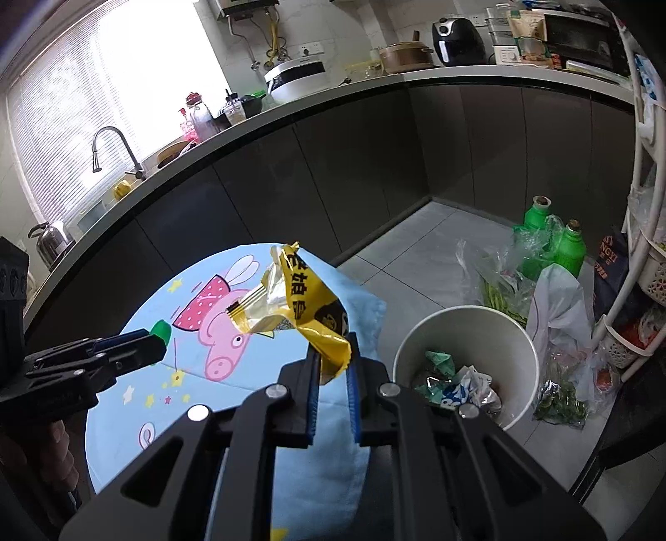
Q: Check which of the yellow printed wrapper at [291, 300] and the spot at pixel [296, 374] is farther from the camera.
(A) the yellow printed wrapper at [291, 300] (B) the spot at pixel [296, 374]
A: A
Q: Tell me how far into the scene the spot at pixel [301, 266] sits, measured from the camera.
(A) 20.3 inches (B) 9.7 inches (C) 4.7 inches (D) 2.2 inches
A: C
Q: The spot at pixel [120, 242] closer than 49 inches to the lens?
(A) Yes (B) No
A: A
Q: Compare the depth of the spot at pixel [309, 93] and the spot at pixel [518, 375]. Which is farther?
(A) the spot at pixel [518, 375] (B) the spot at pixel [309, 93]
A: B
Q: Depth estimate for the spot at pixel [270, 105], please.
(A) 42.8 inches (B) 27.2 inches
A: A
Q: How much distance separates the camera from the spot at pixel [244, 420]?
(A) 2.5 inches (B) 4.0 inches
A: A
